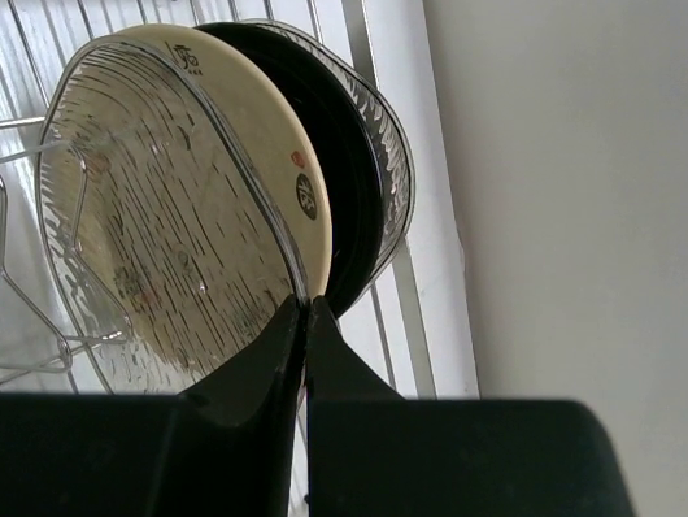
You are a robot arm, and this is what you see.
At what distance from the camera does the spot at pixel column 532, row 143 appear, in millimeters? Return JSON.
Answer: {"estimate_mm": 434}
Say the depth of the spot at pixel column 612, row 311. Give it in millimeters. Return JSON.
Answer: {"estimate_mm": 435}
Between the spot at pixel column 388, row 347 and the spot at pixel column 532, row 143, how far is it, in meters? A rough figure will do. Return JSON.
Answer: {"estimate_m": 0.21}
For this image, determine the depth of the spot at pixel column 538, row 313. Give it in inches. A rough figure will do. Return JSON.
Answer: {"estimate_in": 19}
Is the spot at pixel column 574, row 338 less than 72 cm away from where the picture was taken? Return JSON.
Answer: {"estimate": true}
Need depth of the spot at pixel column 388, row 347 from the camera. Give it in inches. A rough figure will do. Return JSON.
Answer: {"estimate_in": 17}
